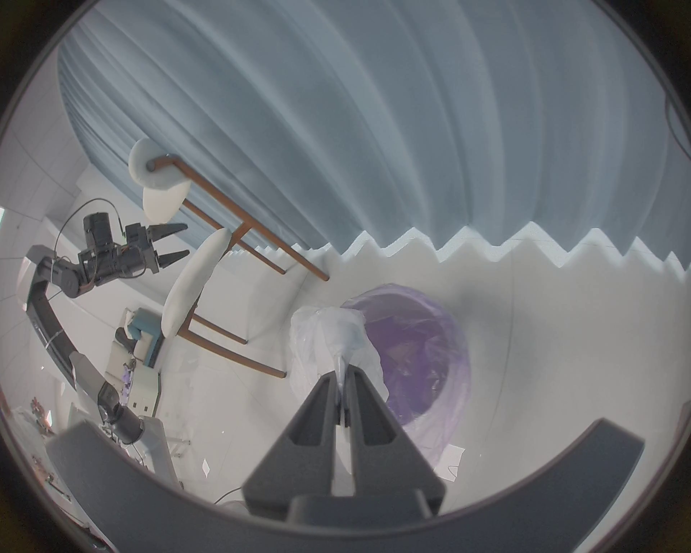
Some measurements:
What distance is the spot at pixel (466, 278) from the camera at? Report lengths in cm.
46.3 centimetres, roughly.

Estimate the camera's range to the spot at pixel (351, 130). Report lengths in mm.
That's 379 millimetres.

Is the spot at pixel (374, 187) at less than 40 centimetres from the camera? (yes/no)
No

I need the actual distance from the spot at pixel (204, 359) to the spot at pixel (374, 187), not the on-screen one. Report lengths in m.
Estimated: 1.477 metres.

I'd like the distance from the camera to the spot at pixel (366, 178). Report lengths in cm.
Looks like 47.3 centimetres.

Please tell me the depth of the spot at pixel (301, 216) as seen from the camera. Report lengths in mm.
It's 700 millimetres away.

